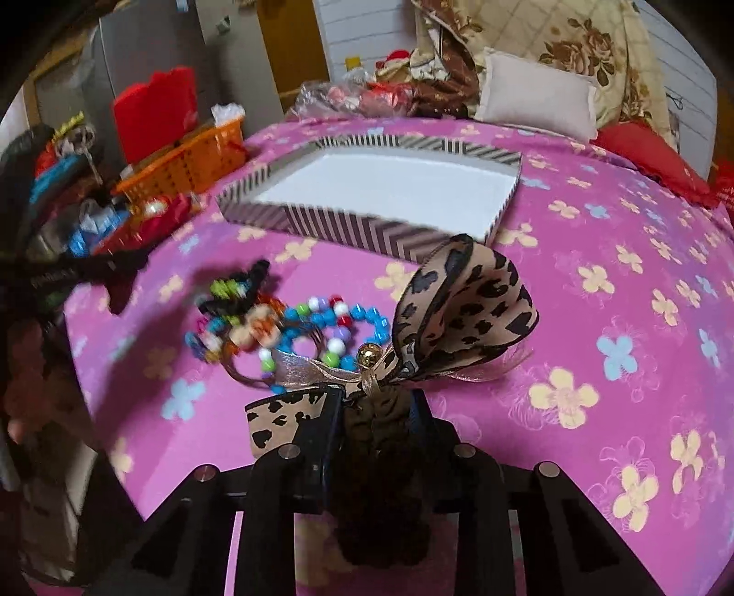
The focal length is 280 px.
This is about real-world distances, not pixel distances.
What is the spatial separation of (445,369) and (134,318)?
1.059 feet

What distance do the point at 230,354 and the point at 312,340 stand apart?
6.1cm

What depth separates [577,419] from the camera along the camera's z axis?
11.7cm

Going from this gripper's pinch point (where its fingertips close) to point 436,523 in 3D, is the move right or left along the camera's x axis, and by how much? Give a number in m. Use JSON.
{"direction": "right", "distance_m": 0.029}

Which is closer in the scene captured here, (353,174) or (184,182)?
(353,174)

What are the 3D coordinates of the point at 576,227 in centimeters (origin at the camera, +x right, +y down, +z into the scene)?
(21.4, -10.2, 22.1)

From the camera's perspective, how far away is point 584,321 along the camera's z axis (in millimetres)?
154

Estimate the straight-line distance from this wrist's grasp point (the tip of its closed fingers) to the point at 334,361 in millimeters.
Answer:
34

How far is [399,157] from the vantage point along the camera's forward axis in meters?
0.353

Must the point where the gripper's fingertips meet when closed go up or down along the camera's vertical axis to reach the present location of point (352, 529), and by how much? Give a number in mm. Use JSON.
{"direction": "down", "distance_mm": 42}

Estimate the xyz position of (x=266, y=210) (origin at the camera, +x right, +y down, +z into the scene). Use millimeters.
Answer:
(-105, -117, 258)

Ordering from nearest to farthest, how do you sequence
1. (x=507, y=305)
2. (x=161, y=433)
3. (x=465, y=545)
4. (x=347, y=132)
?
(x=465, y=545) → (x=507, y=305) → (x=161, y=433) → (x=347, y=132)

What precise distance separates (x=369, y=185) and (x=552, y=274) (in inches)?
9.03

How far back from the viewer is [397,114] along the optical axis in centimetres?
68.3

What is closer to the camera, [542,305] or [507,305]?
[507,305]

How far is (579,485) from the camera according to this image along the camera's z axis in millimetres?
95

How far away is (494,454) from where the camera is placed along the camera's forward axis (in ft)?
0.386

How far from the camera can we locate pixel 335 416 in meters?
0.092

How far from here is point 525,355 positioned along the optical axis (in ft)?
0.485

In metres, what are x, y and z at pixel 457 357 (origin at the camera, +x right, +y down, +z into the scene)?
(0.033, 0.012, 0.103)

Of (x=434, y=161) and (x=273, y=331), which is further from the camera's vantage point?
(x=434, y=161)

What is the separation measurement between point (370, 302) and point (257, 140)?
71.9cm

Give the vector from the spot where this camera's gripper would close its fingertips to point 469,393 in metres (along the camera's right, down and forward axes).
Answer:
(0.052, -0.001, 0.011)

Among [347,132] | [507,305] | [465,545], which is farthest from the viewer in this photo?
[347,132]

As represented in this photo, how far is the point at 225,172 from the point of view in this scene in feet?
1.628

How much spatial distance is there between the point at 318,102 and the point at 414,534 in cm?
102.3

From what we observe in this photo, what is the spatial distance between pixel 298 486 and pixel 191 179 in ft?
1.968
